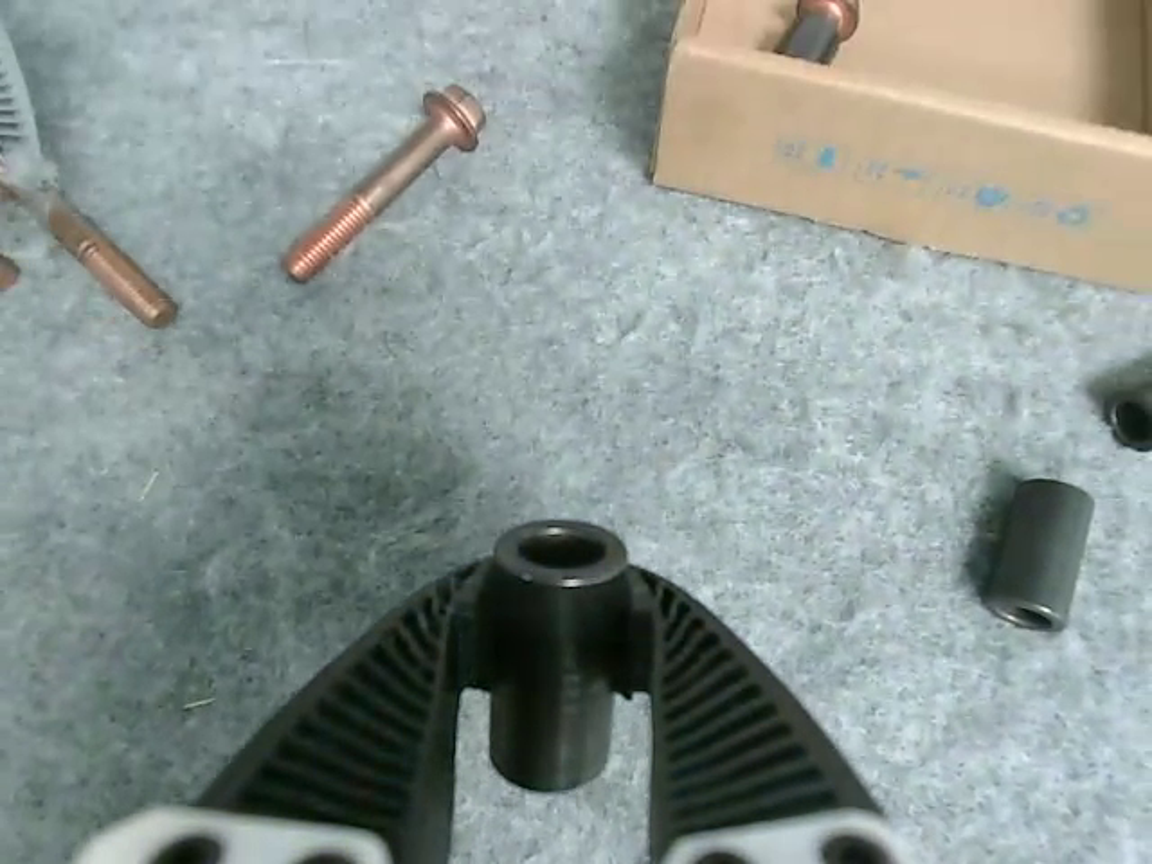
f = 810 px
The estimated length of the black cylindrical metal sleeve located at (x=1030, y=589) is 1.4 in.
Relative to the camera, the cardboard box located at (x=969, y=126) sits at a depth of 7.8 in.
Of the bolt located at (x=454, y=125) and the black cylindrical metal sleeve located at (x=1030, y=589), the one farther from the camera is the bolt.
